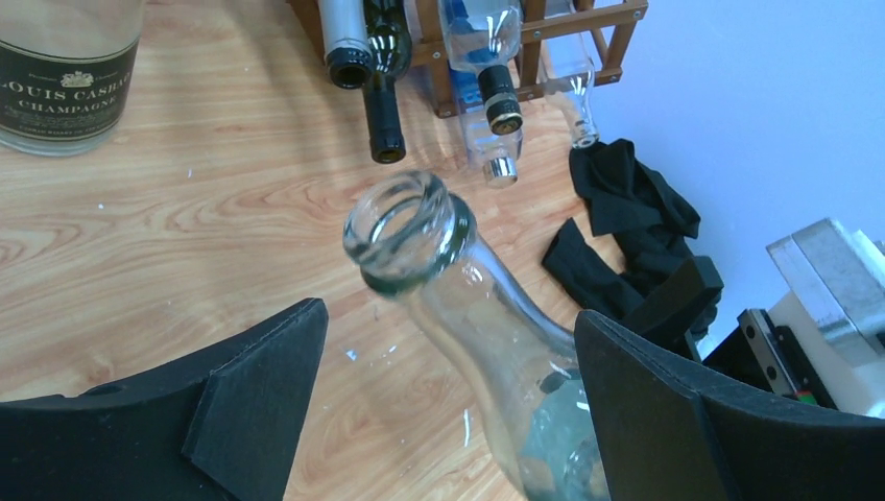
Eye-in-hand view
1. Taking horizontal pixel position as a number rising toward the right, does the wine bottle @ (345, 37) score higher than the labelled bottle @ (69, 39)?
yes
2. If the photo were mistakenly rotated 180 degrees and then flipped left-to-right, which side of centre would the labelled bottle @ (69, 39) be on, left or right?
left
